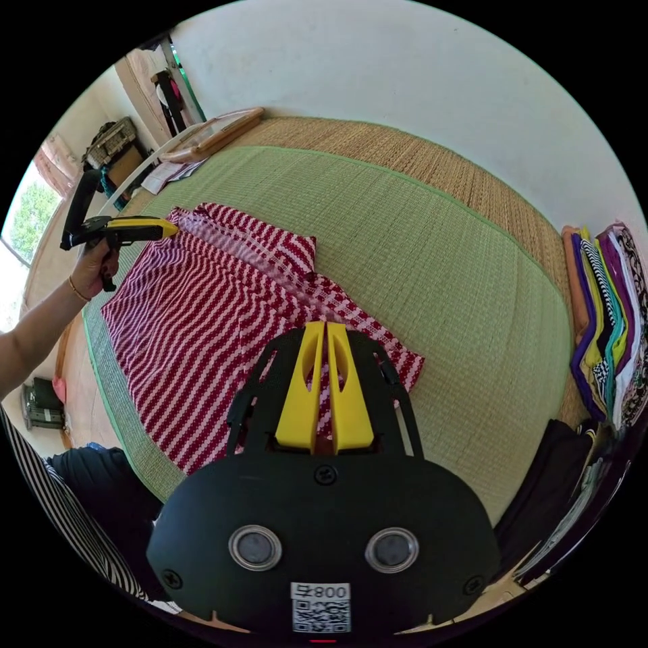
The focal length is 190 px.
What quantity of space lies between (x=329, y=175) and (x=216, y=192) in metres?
0.214

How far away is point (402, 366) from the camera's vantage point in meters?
0.165

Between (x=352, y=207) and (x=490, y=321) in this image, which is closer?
(x=490, y=321)

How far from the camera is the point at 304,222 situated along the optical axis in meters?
0.222

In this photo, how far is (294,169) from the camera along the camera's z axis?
9.99 inches

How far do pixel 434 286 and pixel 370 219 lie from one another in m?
0.117

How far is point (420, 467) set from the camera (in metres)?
0.044

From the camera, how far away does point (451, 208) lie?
0.211 m

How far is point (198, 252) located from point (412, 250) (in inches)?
11.19

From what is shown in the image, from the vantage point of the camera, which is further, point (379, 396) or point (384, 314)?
point (384, 314)

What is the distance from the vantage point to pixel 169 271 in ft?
0.707

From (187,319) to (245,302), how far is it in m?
0.082

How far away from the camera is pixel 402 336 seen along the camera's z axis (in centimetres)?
17.9

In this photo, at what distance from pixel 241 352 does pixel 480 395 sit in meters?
0.251

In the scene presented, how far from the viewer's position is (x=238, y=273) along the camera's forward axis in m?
0.199

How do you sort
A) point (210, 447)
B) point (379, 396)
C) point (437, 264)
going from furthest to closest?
point (437, 264)
point (210, 447)
point (379, 396)

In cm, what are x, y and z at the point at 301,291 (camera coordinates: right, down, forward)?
(-2.5, -3.9, 19.0)

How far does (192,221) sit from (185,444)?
1.039 ft

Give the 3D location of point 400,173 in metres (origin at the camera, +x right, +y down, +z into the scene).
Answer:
(0.123, -0.259, 0.234)

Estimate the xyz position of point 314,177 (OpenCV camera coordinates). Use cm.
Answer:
(-1.8, -24.4, 24.5)

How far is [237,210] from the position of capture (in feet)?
0.720

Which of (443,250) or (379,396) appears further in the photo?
(443,250)

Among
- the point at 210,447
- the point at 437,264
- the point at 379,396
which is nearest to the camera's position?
the point at 379,396
